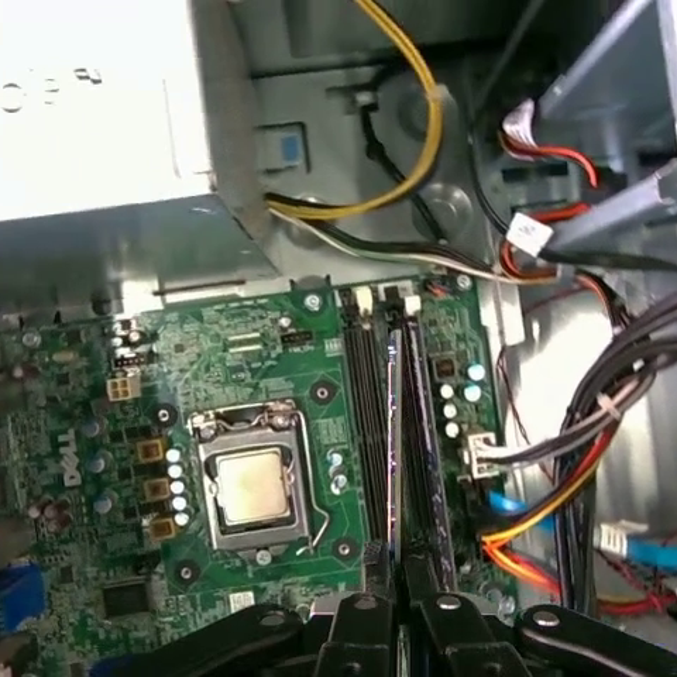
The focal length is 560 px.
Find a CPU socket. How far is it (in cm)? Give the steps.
Pixel: (253, 444)
Opposite edges: (245, 404), (267, 548)
Size in the image = √((267 - 245)² + (548 - 404)²) = 146 px
True size ≈ 6.8 cm
Distance from the camera = focal length · true size / size in the image = 560 · 6.8 / 146 = 26.1 cm
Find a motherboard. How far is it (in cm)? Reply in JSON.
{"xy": [189, 459], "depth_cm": 26.2}
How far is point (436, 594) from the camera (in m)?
0.113
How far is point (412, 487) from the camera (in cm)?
25.5
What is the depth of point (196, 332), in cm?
26.5
